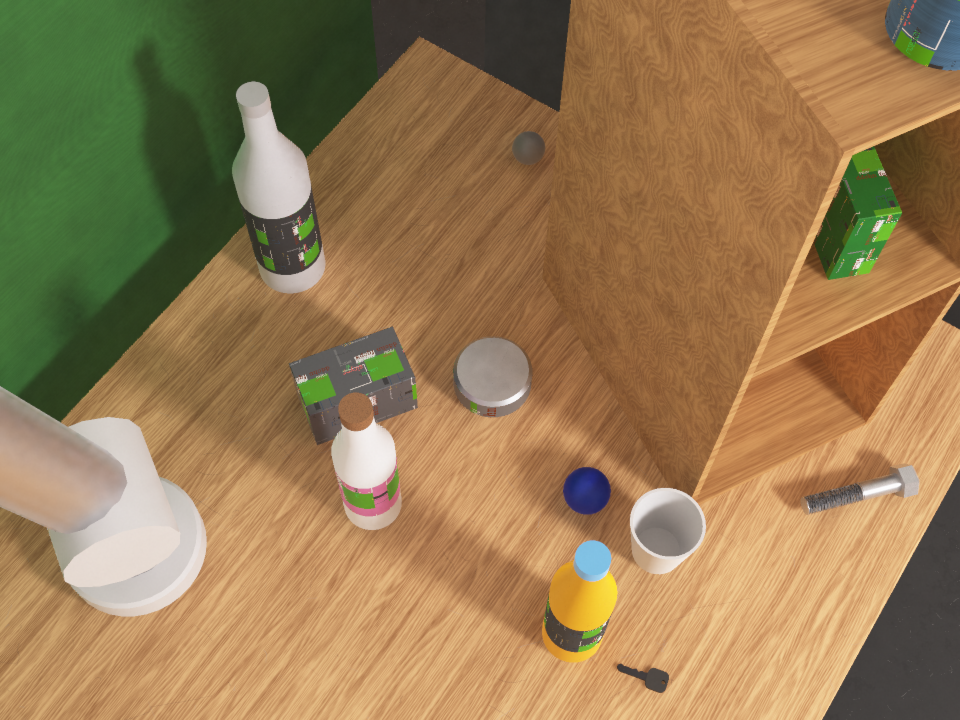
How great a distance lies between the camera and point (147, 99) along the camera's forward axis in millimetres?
1314

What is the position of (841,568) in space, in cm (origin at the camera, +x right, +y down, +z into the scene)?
(36.8, 21.2, 126.8)

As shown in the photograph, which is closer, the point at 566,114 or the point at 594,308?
the point at 566,114

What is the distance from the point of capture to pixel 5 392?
0.96 m

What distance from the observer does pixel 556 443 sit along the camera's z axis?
132.9 centimetres

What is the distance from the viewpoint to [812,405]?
134.3 centimetres

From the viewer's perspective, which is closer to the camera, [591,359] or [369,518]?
[369,518]

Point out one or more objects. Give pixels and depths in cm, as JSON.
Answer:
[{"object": "cup", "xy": [665, 529], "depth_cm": 128.0}, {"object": "ball", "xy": [528, 148], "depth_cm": 146.4}]

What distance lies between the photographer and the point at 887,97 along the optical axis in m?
0.77

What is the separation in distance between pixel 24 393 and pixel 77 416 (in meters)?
0.11

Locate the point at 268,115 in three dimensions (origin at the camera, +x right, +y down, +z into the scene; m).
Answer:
(-0.200, -0.231, 1.178)

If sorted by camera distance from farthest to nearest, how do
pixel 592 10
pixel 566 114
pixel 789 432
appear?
1. pixel 789 432
2. pixel 566 114
3. pixel 592 10

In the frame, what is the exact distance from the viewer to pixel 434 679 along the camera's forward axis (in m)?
1.21

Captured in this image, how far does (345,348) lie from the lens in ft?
4.25

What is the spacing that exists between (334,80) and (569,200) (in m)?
0.54

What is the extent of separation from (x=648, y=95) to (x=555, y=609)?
1.492 feet

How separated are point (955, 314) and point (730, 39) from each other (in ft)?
3.16

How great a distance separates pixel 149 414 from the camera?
134.0 cm
